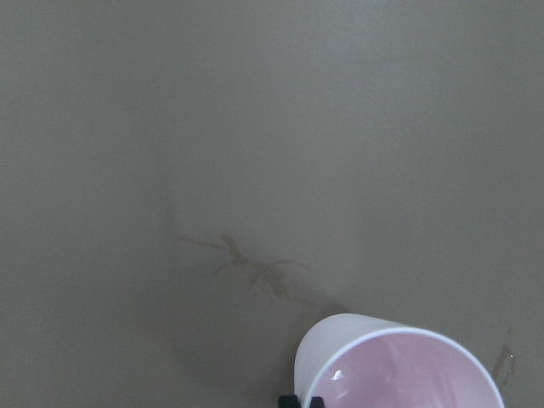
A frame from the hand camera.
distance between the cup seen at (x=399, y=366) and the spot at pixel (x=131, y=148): 197 millimeters
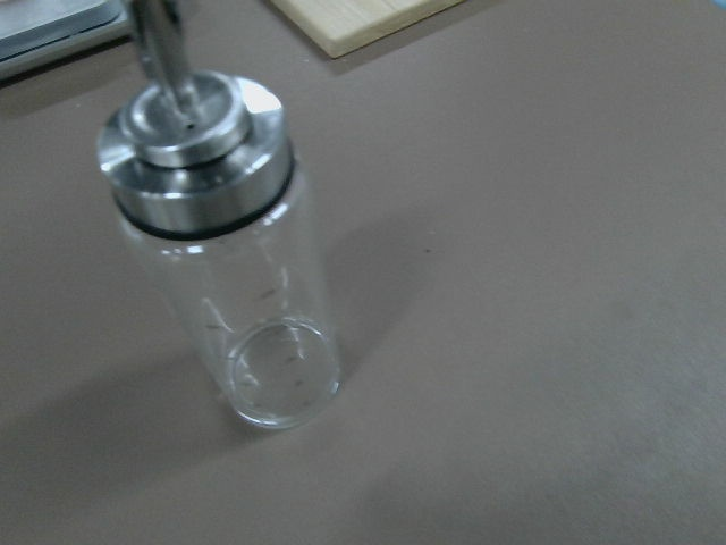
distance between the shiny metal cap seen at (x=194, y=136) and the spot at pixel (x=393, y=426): 177 millimeters
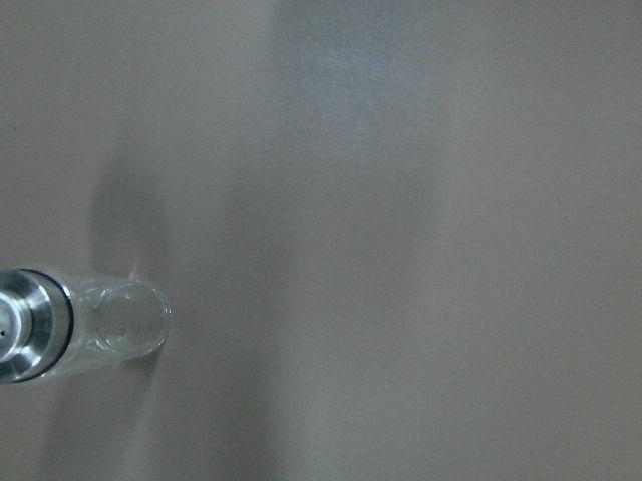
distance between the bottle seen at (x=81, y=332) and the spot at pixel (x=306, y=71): 273 millimeters
